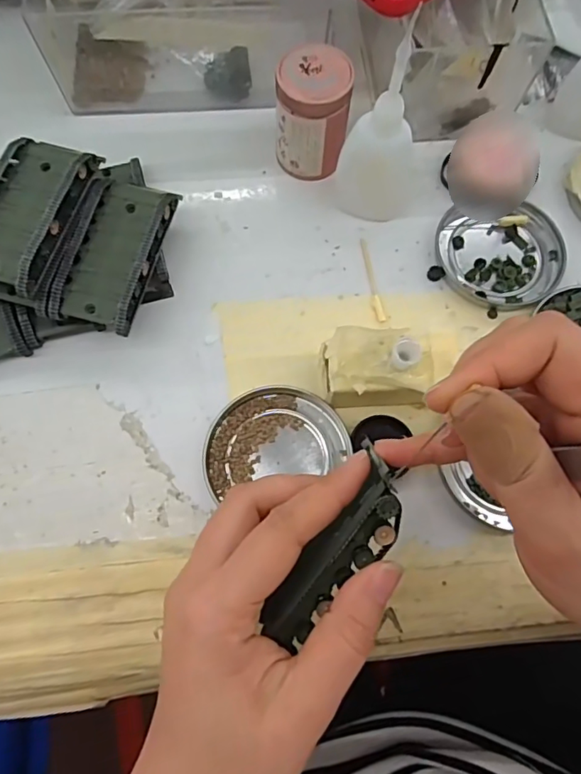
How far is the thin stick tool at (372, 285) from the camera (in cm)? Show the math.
Opposite edges: (360, 239), (383, 323)
Actual span across the line of sight ≈ 5.4 cm
Span in pixels = √((383 − 360)² + (323 − 239)²) = 87 px
Focal length ≈ 520 px
Distance = focal length × actual span ÷ span in pixels = 520 × 5.4 ÷ 87 = 32.3 cm
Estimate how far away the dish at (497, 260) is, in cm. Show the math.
Opposite edges: (430, 267), (566, 267)
Actual span across the line of sight ≈ 8.6 cm
Span in pixels = 566 − 430 = 136 px
Distance = focal length × actual span ÷ span in pixels = 520 × 8.6 ÷ 136 = 32.9 cm
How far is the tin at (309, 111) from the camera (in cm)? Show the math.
Opposite edges: (314, 43), (314, 180)
Actual span across the line of sight ≈ 8.5 cm
Span in pixels = 180 − 43 = 137 px
Distance = focal length × actual span ÷ span in pixels = 520 × 8.5 ÷ 137 = 32.3 cm
